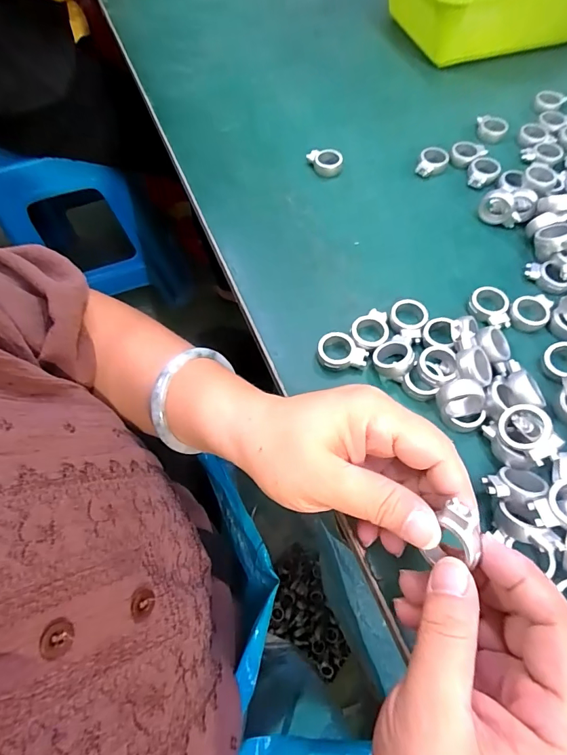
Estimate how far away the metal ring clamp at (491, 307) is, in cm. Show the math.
Edge pixels: (467, 306), (509, 306)
Real span ≈ 3.0 cm
Span in the image = 509 − 467 = 42 px
Focal length ≈ 410 px
Depth = focal length × real span ÷ span in the image = 410 × 3.0 ÷ 42 = 29.3 cm
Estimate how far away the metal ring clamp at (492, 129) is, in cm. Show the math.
Edge pixels: (476, 128), (509, 128)
Real span ≈ 3.1 cm
Span in the image = 509 − 476 = 33 px
Depth = focal length × real span ÷ span in the image = 410 × 3.1 ÷ 33 = 38.5 cm
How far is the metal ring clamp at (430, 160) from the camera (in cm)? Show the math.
Edge pixels: (417, 163), (448, 163)
Real span ≈ 2.9 cm
Span in the image = 448 − 417 = 31 px
Depth = focal length × real span ÷ span in the image = 410 × 2.9 ÷ 31 = 38.4 cm
